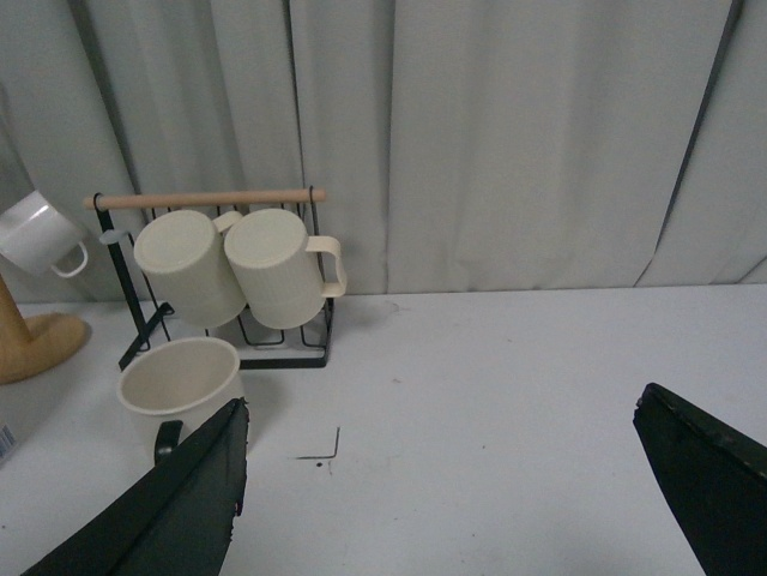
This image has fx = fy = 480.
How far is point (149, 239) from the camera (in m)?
0.430
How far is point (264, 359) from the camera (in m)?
0.508
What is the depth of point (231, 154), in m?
0.516
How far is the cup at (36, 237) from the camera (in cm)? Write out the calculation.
True size ≈ 9.5 cm
Endpoints: (6, 211), (78, 272)
Size in the image = √((78 - 6)² + (272 - 211)²) = 94 px
Depth = focal length · true size / size in the image = 480 · 9.5 / 94 = 48.5 cm
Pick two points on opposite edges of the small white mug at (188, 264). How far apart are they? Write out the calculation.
True size ≈ 11.2 cm
Endpoints: (186, 210), (191, 324)
Size in the image = √((191 - 186)² + (324 - 210)²) = 114 px
